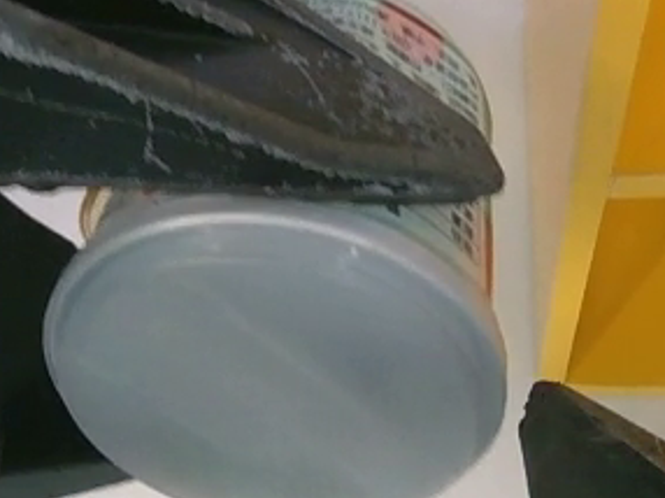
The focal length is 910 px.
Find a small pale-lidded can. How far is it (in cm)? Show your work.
Pixel: (287, 361)
Endpoints: (46, 354), (502, 366)
Size in pixels = sqrt((502 - 46)^2 + (366 - 354)^2) = 456 px
Actual size: about 6.6 cm
Distance from the camera = focal length * actual size / size in pixels = 910 * 6.6 / 456 = 13.2 cm
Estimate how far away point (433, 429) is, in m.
0.13
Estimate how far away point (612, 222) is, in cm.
46.9
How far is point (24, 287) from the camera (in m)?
0.18
